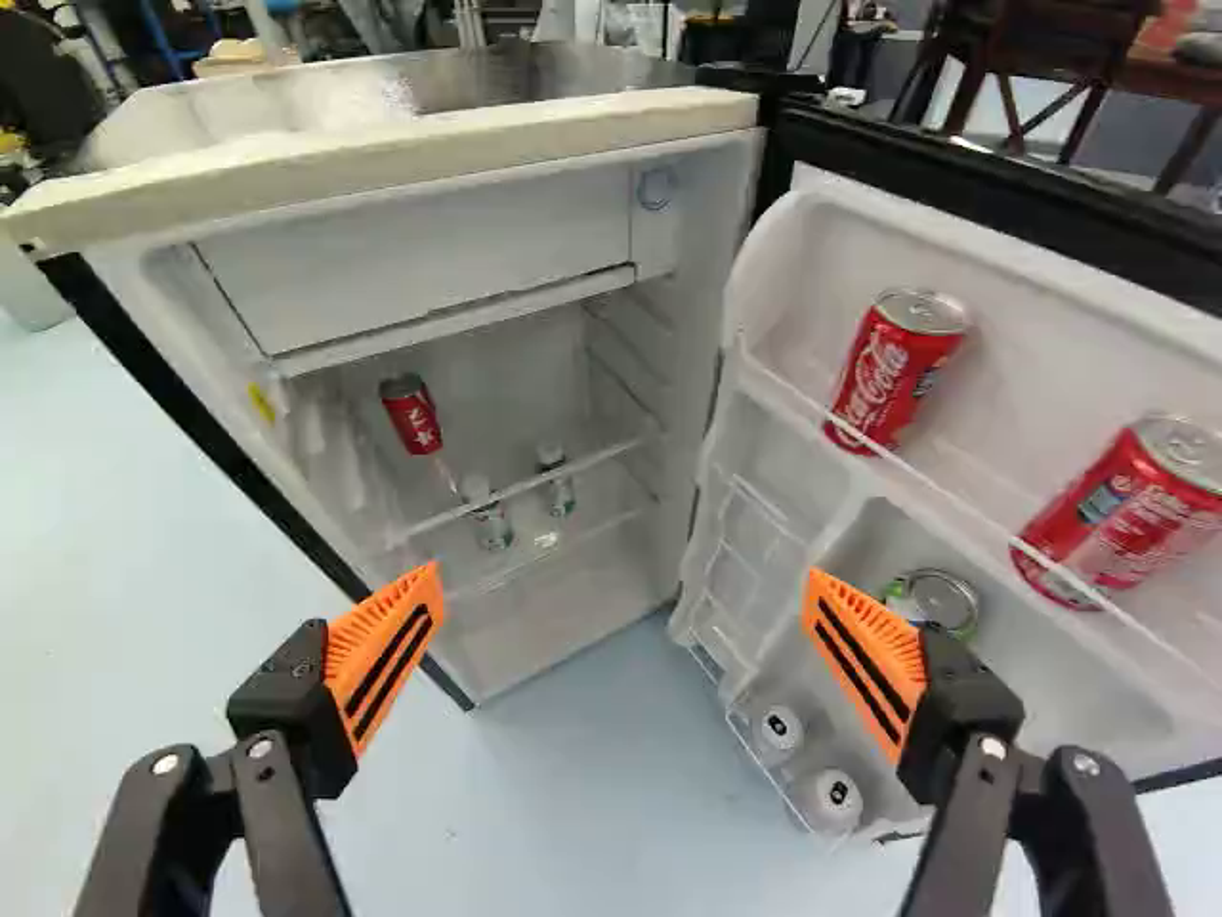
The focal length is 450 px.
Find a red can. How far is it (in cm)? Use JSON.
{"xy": [407, 413], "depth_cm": 58.1}
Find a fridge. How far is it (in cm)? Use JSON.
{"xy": [432, 167], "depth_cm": 25.7}
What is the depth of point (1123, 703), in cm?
27.6
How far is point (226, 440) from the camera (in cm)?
30.5
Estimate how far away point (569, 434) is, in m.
0.916
